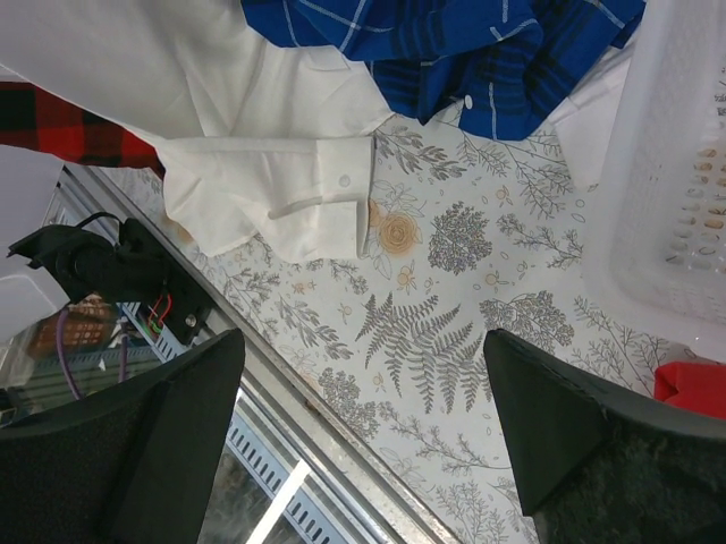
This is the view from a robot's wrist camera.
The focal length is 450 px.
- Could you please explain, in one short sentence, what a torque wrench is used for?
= It is used to tighten a nut or bolt to a specific torque.
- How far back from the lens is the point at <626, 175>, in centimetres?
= 24.3
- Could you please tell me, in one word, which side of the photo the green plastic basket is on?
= White
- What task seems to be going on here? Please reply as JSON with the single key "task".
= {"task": "sorting or folding clothes"}
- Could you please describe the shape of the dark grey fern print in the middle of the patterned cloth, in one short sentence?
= It has feathery fronds with many narrow leaflets along each stem.
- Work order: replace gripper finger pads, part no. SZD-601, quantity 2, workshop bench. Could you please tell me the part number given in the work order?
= SZD-601
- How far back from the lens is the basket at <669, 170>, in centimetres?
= 31.1
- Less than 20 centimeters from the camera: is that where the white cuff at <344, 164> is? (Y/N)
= N.
